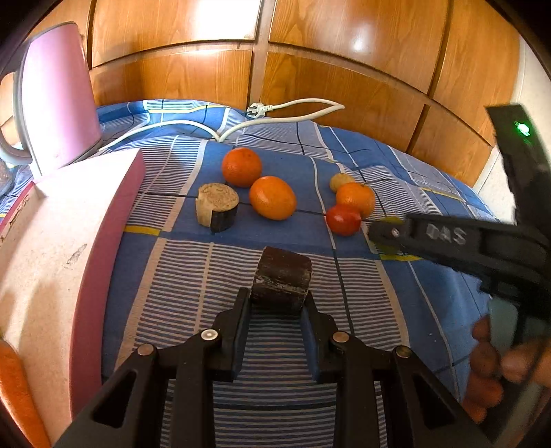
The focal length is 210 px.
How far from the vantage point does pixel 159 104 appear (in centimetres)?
29.9

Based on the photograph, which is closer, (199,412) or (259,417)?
(199,412)

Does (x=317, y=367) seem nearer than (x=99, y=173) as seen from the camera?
Yes

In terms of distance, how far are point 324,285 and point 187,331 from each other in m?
0.092

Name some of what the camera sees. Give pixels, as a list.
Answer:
- carrot (17, 389)
- pink kettle (54, 96)
- white power cable (276, 119)
- pink board (52, 248)

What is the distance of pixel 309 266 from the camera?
114 mm

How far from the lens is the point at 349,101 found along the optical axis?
343 millimetres

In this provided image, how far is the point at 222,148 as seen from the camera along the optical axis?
22.2 centimetres

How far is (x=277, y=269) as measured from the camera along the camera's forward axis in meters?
0.111

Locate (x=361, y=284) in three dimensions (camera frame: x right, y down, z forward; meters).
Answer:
(0.065, 0.032, 0.145)

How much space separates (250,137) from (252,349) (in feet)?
0.893

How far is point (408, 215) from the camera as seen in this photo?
0.091 metres

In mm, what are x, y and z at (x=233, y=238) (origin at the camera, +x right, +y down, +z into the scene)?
(-30, -1, 155)

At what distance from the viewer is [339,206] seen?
176 mm

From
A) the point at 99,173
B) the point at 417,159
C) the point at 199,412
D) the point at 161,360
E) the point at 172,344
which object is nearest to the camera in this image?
the point at 199,412

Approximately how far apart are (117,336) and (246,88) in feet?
1.367

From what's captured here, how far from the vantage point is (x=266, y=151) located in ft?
0.808

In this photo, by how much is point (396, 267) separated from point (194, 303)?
0.531 feet
